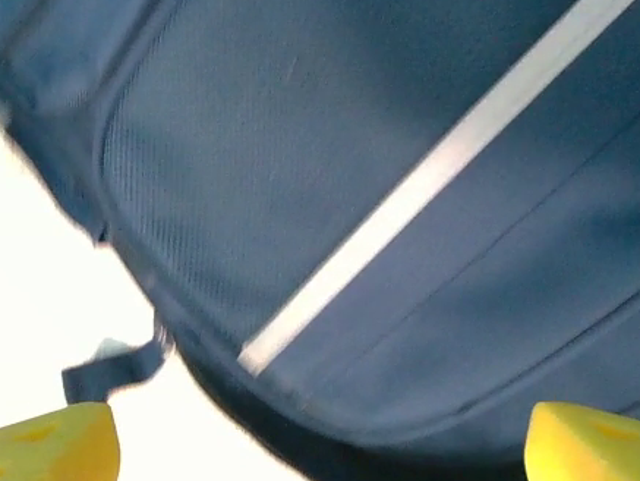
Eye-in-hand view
Work out which of pixel column 28, row 370 and pixel column 527, row 5 is closer to the camera. Reply in plain English.
That's pixel column 527, row 5.

From where the camera stands, is pixel column 510, row 310 or pixel column 621, row 49 closer? Reply in plain English.
Pixel column 621, row 49 is closer to the camera.

Tell me if pixel column 624, row 219 is beyond 30 centimetres from the camera.
no

What distance is pixel column 583, row 140 from the camera at? I need it in cm. Round it. Reply in plain English.
15 centimetres or so.

Along the viewing direction, how far away is pixel column 438, row 390? I need it in cm. Round it. Reply in plain English.
I'd say 18 centimetres.

